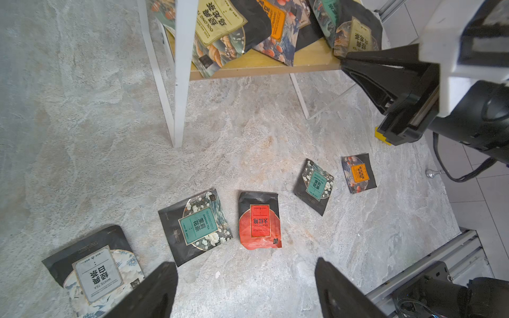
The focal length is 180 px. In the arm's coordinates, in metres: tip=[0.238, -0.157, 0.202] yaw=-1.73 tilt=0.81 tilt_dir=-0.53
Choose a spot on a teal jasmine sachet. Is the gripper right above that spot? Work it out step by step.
Teal jasmine sachet: pixel (197, 225)
Where the gripper would land: (202, 238)
Offset right in the image ≈ -0.009 m
Offset up in the image ≈ 0.016 m
Image right, in the arm's axes = (cos(yaw), sin(yaw)) = (cos(-1.73), sin(-1.73)) = (-0.159, -0.987)
Image up, in the arm's axes = (-sin(yaw), cos(yaw)) = (0.987, -0.159)
Move = offset right × image right + offset up × image up = -0.009 × (-0.159, -0.987) + 0.016 × (0.987, -0.159) = (0.017, 0.006) m
New position = tip + move = (0.238, -0.157) + (0.017, 0.006) = (0.255, -0.151) m
Length of the move = √(0.017² + 0.006²) = 0.018 m
Lined up (within 0.02 m)? 0.018 < 0.02, so yes
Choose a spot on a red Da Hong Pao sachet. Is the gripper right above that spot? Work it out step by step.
Red Da Hong Pao sachet: pixel (260, 220)
Where the gripper would land: (202, 238)
Offset right in the image ≈ 0.094 m
Offset up in the image ≈ 0.022 m
Image right, in the arm's axes = (cos(yaw), sin(yaw)) = (cos(-1.73), sin(-1.73)) = (-0.159, -0.987)
Image up, in the arm's axes = (-sin(yaw), cos(yaw)) = (0.987, -0.159)
Move = offset right × image right + offset up × image up = 0.094 × (-0.159, -0.987) + 0.022 × (0.987, -0.159) = (0.007, -0.096) m
New position = tip + move = (0.238, -0.157) + (0.007, -0.096) = (0.245, -0.253) m
Length of the move = √(0.007² + (-0.096)²) = 0.096 m
Lined up (within 0.02 m)? 0.096 ≥ 0.02, so no
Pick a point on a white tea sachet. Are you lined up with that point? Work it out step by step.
White tea sachet: pixel (96, 272)
Where the gripper would land: (202, 238)
Offset right in the image ≈ -0.123 m
Offset up in the image ≈ -0.033 m
Image right, in the arm's axes = (cos(yaw), sin(yaw)) = (cos(-1.73), sin(-1.73)) = (-0.159, -0.987)
Image up, in the arm's axes = (-sin(yaw), cos(yaw)) = (0.987, -0.159)
Move = offset right × image right + offset up × image up = -0.123 × (-0.159, -0.987) + (-0.033) × (0.987, -0.159) = (-0.013, 0.127) m
New position = tip + move = (0.238, -0.157) + (-0.013, 0.127) = (0.225, -0.030) m
Length of the move = √((-0.013)² + 0.127²) = 0.128 m
Lined up (within 0.02 m)? 0.128 ≥ 0.02, so no
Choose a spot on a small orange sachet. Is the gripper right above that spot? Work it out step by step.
Small orange sachet: pixel (358, 173)
Where the gripper would land: (202, 238)
Offset right in the image ≈ 0.343 m
Offset up in the image ≈ 0.119 m
Image right, in the arm's axes = (cos(yaw), sin(yaw)) = (cos(-1.73), sin(-1.73)) = (-0.159, -0.987)
Image up, in the arm's axes = (-sin(yaw), cos(yaw)) = (0.987, -0.159)
Move = offset right × image right + offset up × image up = 0.343 × (-0.159, -0.987) + 0.119 × (0.987, -0.159) = (0.063, -0.357) m
New position = tip + move = (0.238, -0.157) + (0.063, -0.357) = (0.301, -0.514) m
Length of the move = √(0.063² + (-0.357)²) = 0.363 m
Lined up (within 0.02 m)? 0.363 ≥ 0.02, so no
